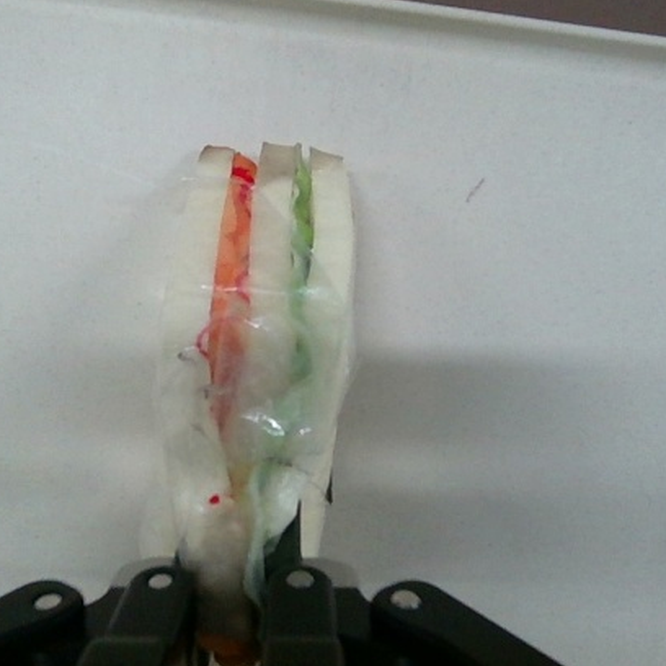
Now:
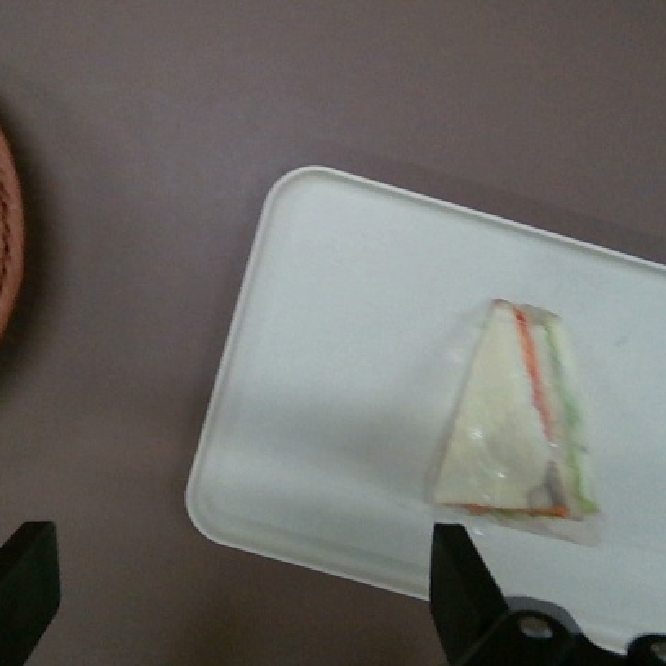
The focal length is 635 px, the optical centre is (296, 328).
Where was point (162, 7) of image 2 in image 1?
out of view
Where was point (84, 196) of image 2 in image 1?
out of view
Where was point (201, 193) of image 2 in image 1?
out of view
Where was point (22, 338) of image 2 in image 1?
out of view
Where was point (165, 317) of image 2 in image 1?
out of view
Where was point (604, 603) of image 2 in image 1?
out of view
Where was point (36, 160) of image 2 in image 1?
out of view
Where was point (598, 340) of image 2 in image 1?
[431, 194]
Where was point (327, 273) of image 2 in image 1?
out of view
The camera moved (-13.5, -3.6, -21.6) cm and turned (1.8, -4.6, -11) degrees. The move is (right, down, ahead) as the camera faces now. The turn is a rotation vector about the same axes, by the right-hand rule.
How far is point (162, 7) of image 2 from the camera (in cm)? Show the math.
Match in image 1: out of view, so can't triangulate
Depth ≈ 42.1 cm
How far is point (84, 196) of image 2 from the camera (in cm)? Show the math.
Match in image 1: out of view, so can't triangulate
Depth ≈ 43.1 cm
